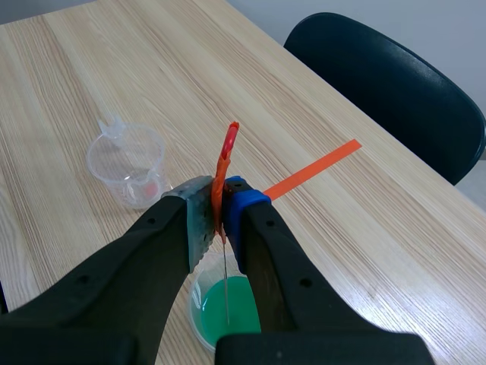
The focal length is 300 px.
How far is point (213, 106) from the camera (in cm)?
53.2
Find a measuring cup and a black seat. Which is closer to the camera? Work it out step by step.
Measuring cup: at (125, 156), depth: about 46.4 cm
Black seat: at (405, 95), depth: about 52.2 cm
Depths: 46.4 < 52.2
Closer: measuring cup
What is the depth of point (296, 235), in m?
0.407
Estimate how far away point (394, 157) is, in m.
0.489
